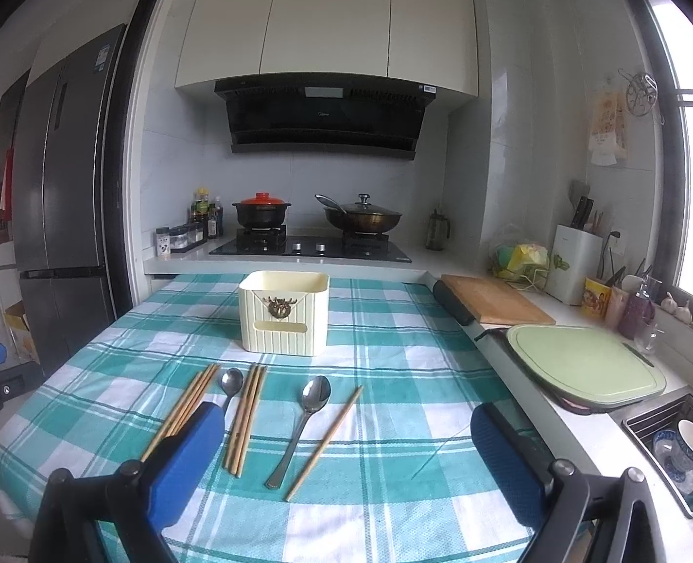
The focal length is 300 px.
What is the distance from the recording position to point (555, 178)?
2.665 feet

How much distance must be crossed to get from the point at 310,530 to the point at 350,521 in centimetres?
4.1

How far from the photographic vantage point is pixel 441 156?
1412 mm

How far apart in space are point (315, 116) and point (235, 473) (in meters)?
1.334

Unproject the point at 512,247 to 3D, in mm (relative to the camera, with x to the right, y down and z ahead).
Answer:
(586, -135, 942)

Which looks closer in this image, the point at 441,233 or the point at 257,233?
the point at 257,233

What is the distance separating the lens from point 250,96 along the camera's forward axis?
1067mm

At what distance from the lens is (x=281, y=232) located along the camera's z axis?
49.12 inches

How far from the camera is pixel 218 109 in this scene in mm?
1297

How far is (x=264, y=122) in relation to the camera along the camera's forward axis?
119.6cm

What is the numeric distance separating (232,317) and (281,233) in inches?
25.30

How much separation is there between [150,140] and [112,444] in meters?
1.054

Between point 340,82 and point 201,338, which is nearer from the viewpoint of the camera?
point 201,338

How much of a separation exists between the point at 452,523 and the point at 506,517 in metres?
0.066

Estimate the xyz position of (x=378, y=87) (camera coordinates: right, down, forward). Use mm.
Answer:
(122, -769, 991)

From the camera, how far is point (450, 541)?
7.70 inches

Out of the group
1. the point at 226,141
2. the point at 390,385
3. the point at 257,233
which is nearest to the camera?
the point at 390,385

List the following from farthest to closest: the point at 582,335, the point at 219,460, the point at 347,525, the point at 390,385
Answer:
the point at 582,335
the point at 390,385
the point at 219,460
the point at 347,525

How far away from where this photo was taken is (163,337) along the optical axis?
546 mm

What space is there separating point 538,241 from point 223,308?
41.29 inches

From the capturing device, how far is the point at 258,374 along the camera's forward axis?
18.17 inches

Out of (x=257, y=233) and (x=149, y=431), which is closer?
(x=149, y=431)

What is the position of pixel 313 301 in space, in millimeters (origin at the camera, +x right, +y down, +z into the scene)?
(-56, 33, 504)
